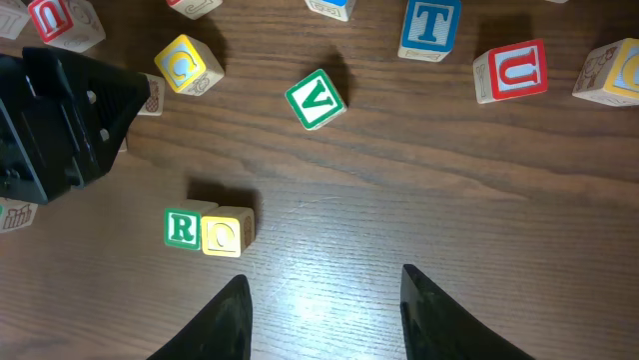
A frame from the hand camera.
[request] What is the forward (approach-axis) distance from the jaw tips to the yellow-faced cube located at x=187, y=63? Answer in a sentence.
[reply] To be level with the yellow-faced cube located at x=187, y=63, the gripper must still advance 16.2 centimeters.
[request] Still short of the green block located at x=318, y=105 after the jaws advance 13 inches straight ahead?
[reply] no
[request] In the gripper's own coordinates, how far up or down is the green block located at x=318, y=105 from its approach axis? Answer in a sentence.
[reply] The up/down offset of the green block located at x=318, y=105 from the tool axis, in the gripper frame, is 2.7 centimeters up.
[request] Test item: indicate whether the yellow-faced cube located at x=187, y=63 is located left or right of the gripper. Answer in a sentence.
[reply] Relative to my fingers, the yellow-faced cube located at x=187, y=63 is on my left.
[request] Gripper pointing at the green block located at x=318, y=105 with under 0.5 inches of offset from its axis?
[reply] no
